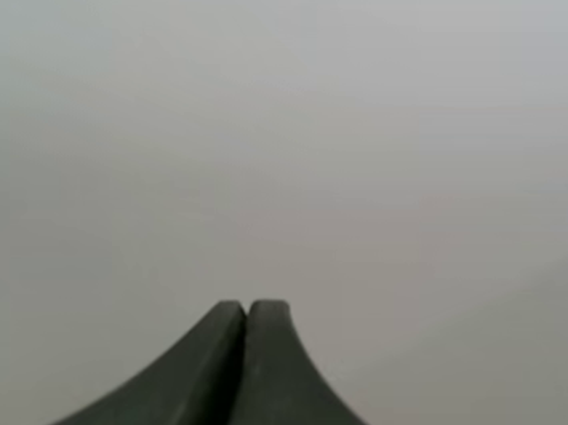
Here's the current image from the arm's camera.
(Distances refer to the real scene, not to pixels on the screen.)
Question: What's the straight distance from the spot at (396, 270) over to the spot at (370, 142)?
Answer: 0.108 m

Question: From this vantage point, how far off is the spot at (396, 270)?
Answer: 0.504 m

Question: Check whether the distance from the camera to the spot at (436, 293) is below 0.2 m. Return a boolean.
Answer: false

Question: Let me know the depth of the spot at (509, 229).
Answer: 0.484 m

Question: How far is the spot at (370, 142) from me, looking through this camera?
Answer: 0.474 m

